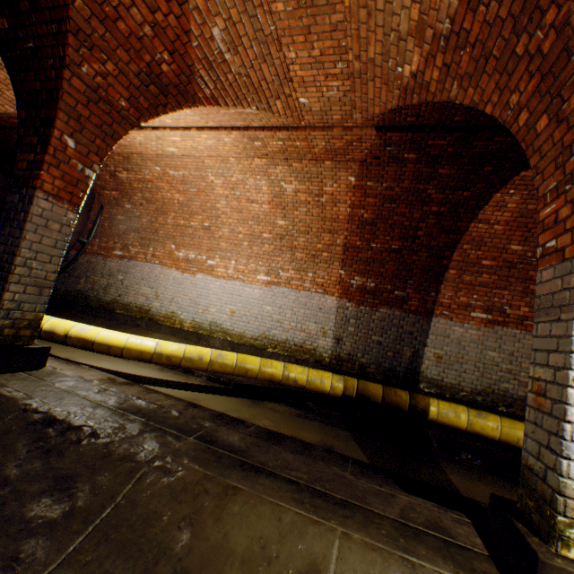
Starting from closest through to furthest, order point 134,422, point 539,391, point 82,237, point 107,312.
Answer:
1. point 539,391
2. point 134,422
3. point 107,312
4. point 82,237

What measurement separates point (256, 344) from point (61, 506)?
5734 millimetres

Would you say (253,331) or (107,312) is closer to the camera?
(253,331)

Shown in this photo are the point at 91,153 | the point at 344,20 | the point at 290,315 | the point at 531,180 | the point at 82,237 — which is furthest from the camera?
the point at 82,237

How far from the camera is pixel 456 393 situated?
5961 millimetres

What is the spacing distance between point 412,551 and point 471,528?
65cm

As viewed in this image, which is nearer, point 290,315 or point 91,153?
point 91,153

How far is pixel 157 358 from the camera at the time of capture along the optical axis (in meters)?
4.96

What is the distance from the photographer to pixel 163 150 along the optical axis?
6.54 metres

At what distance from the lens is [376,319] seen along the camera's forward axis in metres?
6.62

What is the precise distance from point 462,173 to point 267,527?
19.3 ft

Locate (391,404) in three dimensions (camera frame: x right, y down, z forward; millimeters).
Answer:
(1907, 2136, 5238)

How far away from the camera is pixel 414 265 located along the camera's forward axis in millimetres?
6445

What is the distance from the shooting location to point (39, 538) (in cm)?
148

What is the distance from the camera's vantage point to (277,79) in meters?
4.02

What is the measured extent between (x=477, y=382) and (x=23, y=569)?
690 cm

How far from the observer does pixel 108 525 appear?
5.13ft

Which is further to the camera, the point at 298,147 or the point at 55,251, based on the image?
the point at 298,147

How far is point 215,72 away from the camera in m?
3.75

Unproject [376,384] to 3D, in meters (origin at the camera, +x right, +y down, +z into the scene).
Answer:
(1.71, 1.86, 5.49)

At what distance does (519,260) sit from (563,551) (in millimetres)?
5737

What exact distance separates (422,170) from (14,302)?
6.29 m

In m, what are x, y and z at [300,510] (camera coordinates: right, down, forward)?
(0.08, 1.34, 1.72)
